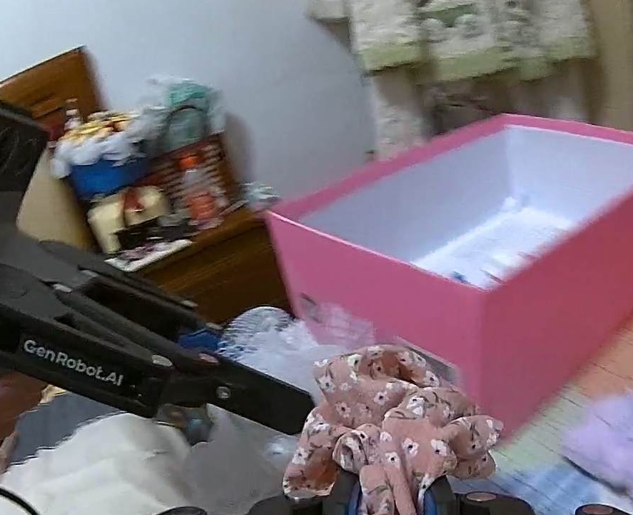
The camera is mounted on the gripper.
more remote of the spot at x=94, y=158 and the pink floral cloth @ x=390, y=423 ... The spot at x=94, y=158.
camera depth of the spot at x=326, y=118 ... 5.5 ft.
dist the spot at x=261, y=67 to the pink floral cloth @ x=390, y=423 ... 5.1 ft.
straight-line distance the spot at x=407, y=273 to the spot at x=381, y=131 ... 3.0 ft.
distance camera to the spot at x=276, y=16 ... 4.9 ft.
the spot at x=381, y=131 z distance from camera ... 3.7 ft.
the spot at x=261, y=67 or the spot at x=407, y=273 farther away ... The spot at x=261, y=67.
